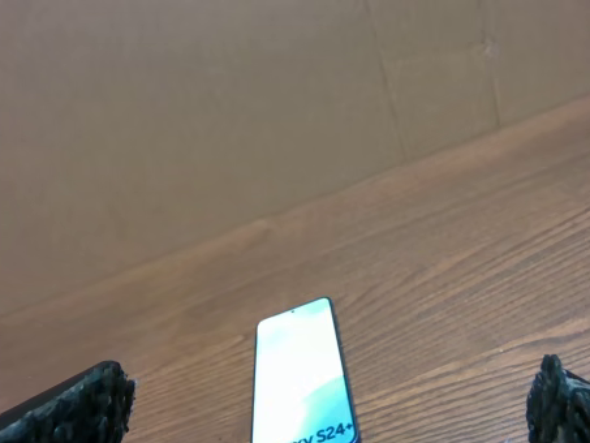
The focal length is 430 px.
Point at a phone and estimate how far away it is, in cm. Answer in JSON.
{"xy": [304, 428], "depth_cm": 28.5}
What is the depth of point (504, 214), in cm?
43.2
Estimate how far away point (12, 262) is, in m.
0.612
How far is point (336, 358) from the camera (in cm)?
32.8
